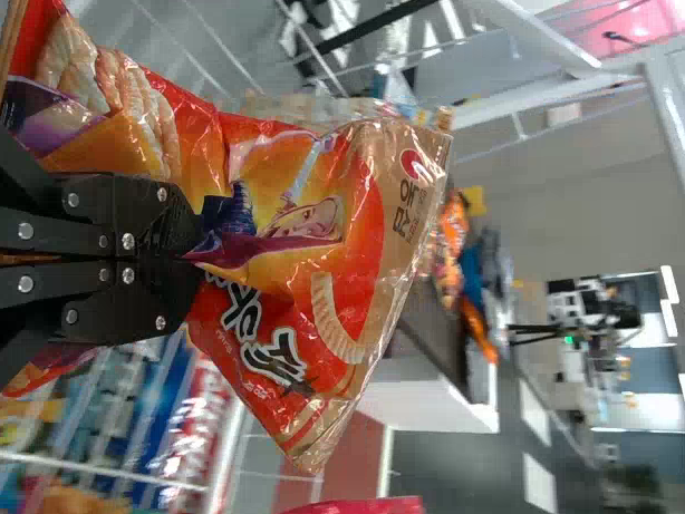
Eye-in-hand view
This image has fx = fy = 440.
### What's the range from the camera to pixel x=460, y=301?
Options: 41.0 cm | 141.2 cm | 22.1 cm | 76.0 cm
141.2 cm

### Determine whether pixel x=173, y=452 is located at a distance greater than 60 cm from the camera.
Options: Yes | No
No

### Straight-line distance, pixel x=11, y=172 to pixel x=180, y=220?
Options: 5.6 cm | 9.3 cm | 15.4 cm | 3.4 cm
5.6 cm

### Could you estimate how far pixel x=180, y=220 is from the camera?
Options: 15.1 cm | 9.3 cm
15.1 cm

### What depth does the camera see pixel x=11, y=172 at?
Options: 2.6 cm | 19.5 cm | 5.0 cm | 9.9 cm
9.9 cm

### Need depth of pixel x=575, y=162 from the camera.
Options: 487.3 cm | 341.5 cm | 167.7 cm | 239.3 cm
167.7 cm

